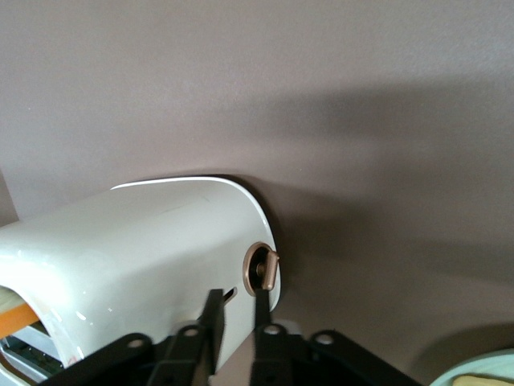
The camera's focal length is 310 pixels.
Query: Given the gripper's current pointing direction, how far ahead of the fingertips is the button located at (265, 267)?
A. 197 mm
B. 49 mm
C. 78 mm
D. 124 mm
Result: C
Query: Relative to the gripper, how far over to the left or right is the button located at (265, 267)?
Result: right by 13 mm
